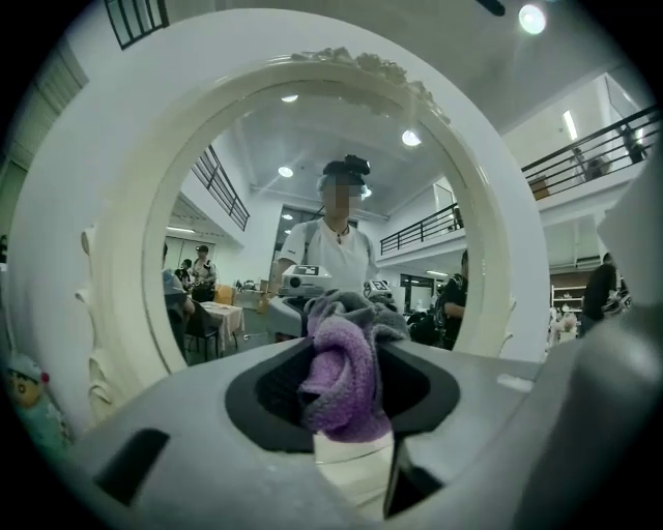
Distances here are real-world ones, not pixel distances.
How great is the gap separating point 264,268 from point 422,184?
6.36m

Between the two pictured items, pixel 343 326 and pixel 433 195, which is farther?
pixel 433 195

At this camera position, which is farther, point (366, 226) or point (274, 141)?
point (366, 226)

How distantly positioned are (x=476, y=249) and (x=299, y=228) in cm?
61.2

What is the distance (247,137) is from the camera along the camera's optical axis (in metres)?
3.27

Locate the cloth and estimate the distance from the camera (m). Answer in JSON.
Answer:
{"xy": [346, 377], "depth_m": 0.069}

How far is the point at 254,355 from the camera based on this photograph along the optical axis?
0.219 feet

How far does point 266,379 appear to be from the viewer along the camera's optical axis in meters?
0.05

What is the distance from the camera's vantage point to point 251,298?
16.960ft

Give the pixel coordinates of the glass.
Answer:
(260, 207)

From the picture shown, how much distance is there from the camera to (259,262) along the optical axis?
5482 millimetres

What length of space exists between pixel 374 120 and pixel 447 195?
137.21 inches

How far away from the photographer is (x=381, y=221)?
23.079ft

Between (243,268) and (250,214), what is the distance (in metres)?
2.10

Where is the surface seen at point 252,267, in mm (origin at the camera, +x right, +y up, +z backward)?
(-3067, -143, -5374)

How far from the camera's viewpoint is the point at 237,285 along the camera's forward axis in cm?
510.5

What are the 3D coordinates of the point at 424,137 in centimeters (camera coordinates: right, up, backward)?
(17.4, 24.9, -23.2)

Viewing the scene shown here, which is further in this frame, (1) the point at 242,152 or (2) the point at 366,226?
(2) the point at 366,226

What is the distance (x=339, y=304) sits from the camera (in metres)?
0.11
